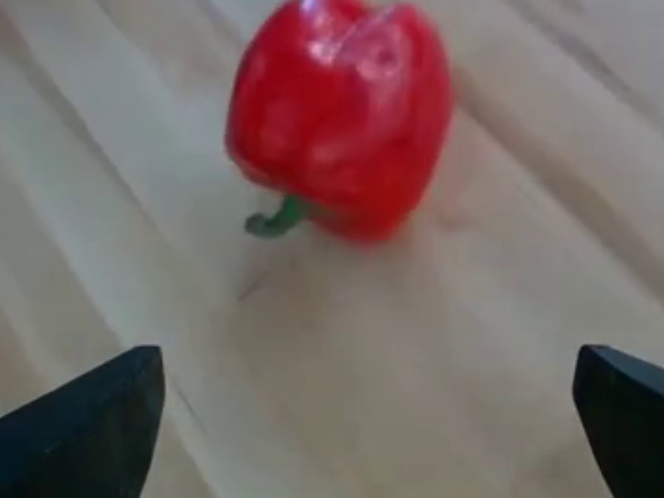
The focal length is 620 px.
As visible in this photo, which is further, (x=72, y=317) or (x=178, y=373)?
(x=72, y=317)

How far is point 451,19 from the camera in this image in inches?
10.25

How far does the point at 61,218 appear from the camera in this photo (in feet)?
1.00

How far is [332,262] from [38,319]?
15.2 cm

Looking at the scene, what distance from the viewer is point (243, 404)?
0.843ft

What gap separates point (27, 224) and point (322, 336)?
6.67 inches

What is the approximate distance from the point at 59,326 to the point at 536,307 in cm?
21.8

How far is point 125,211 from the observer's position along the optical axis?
0.29 meters

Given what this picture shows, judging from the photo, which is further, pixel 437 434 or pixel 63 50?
pixel 63 50

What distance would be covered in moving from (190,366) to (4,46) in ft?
0.70

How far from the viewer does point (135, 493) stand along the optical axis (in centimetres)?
9.3

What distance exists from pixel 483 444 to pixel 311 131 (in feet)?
0.43

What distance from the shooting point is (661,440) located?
8.3 cm

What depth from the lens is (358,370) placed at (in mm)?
245

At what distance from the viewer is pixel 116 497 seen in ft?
0.28

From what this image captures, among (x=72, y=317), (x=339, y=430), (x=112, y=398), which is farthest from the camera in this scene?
(x=72, y=317)

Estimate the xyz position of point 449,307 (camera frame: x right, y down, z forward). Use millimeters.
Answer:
(46, 23, 238)

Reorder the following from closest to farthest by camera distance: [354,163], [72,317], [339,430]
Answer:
[354,163] < [339,430] < [72,317]

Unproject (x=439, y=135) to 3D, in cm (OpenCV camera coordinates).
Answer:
(3.6, -3.7, 20.5)

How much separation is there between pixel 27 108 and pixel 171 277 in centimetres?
13.2

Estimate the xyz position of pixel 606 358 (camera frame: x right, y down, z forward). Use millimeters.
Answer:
(44, 18, 98)

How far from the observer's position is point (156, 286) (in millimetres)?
280

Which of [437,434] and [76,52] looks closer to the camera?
[437,434]
